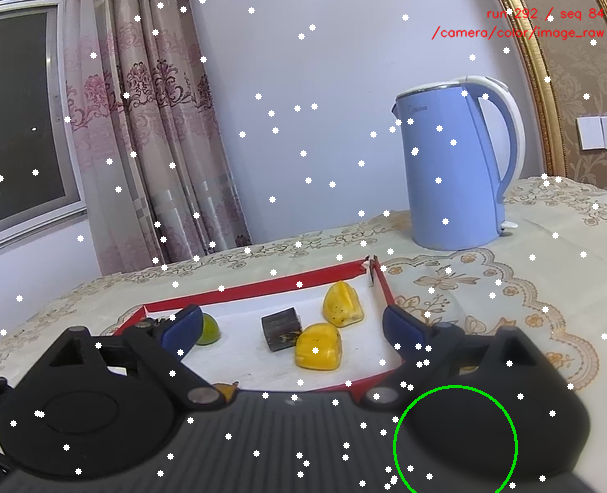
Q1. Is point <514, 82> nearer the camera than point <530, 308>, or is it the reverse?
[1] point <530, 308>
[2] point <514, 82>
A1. [1]

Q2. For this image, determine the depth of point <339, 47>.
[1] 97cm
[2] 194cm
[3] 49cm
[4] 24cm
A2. [1]

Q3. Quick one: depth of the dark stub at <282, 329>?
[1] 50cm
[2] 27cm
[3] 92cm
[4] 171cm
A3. [2]

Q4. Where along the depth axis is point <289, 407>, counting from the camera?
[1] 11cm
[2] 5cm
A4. [2]

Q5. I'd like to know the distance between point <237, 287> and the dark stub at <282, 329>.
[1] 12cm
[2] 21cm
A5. [1]

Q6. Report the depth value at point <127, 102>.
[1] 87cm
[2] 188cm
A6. [1]

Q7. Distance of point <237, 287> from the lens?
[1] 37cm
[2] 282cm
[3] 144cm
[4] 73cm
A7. [1]

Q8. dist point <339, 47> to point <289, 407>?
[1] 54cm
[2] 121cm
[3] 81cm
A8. [2]

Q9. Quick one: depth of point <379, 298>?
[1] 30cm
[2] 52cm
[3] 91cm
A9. [1]

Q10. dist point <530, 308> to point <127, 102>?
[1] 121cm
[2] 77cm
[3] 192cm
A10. [1]

